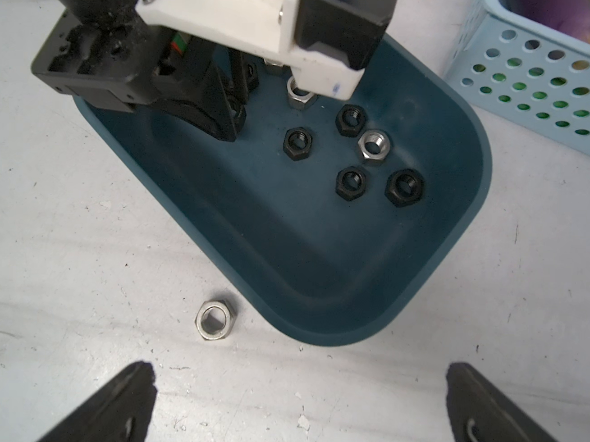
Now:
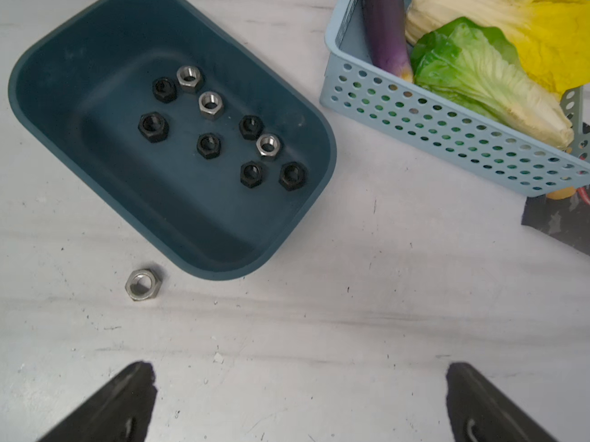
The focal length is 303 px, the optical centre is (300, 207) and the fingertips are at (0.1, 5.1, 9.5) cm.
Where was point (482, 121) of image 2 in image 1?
out of view
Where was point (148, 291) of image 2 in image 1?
[223, 329]
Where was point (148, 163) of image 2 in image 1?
[224, 163]
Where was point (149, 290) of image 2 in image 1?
[223, 326]
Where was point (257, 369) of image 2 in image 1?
out of view
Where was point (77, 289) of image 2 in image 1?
[141, 315]
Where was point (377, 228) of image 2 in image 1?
[519, 264]
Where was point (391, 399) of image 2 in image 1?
out of view
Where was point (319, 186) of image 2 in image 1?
[466, 216]
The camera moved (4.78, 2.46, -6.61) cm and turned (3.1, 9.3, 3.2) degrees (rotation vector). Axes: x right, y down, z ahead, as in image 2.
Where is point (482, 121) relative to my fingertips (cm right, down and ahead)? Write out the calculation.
Same point in image 1: out of view, so can't triangulate
Depth ≈ 27.0 cm
Right of the camera ≈ 16.2 cm
Down from the camera ≈ -7.1 cm
From the fingertips = (right, down, depth) − fingertips = (16.2, -7.1, 27.0) − (0.1, 5.1, 9.5) = (16.1, -12.2, 17.5) cm
Between the fingers? no
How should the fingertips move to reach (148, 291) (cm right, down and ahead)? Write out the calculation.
Same point in image 1: (223, 329)
Lens distortion: small
With the camera's turn undone = (223, 329) rotated by (-3.1, -9.3, -3.2) degrees = (173, 362)
Shift in y = 362 − 291 = 71 px
Pixels from centre = 362 − 207 = 155 px
Depth = (focal length × move down − pixels from centre × move ahead) ÷ shift = (303 × 2.46 − 155 × (-6.61)) ÷ 71 = (745.38 − (-1024.55)) ÷ 71 = 1769.93 ÷ 71 = 24.9 cm
Right of the camera ≈ -12.4 cm
Down from the camera ≈ 6.5 cm
From the fingertips = (right, down, depth) − fingertips = (-12.4, 6.5, 24.9) − (0.1, 5.1, 9.5) = (-12.5, 1.4, 15.4) cm
Between the fingers? no
